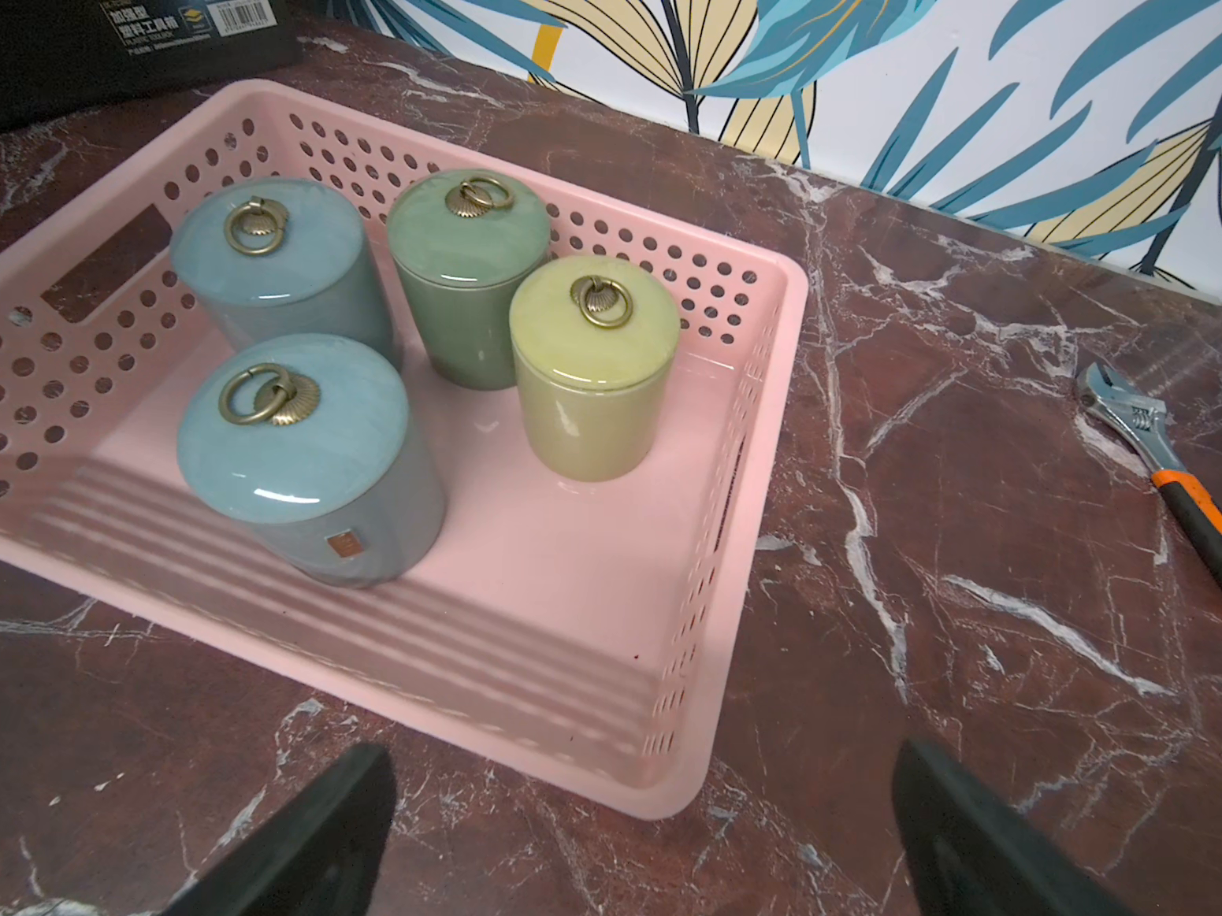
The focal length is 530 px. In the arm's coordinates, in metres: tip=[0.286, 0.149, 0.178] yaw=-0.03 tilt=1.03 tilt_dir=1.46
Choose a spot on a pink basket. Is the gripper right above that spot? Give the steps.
Pink basket: at (547, 647)
Going straight down, the gripper lands at: (608, 792)
Offset right in the picture ≈ -0.026 m
Offset up in the picture ≈ 0.060 m
Picture right, in the arm's axes = (cos(yaw), sin(yaw)) = (cos(-0.03), sin(-0.03)) = (1.000, -0.030)
Picture up, in the arm's axes = (-sin(yaw), cos(yaw)) = (0.030, 1.000)
Move = offset right · picture right + offset up · picture up = -0.026 · (1.000, -0.030) + 0.060 · (0.030, 1.000) = (-0.024, 0.061) m
New position = tip + move = (0.286, 0.149) + (-0.024, 0.061) = (0.262, 0.210) m
Length of the move = √((-0.024)² + 0.061²) = 0.066 m
Lined up (within 0.02 m)? 0.066 ≥ 0.02, so no
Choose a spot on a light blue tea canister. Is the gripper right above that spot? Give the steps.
Light blue tea canister: at (300, 438)
Going straight down, the gripper lands at: (608, 792)
Offset right in the picture ≈ -0.117 m
Offset up in the picture ≈ 0.103 m
Picture right, in the arm's axes = (cos(yaw), sin(yaw)) = (cos(-0.03), sin(-0.03)) = (1.000, -0.030)
Picture up, in the arm's axes = (-sin(yaw), cos(yaw)) = (0.030, 1.000)
Move = offset right · picture right + offset up · picture up = -0.117 · (1.000, -0.030) + 0.103 · (0.030, 1.000) = (-0.114, 0.107) m
New position = tip + move = (0.286, 0.149) + (-0.114, 0.107) = (0.172, 0.256) m
Length of the move = √((-0.114)² + 0.107²) = 0.156 m
Lined up (within 0.02 m)? 0.156 ≥ 0.02, so no
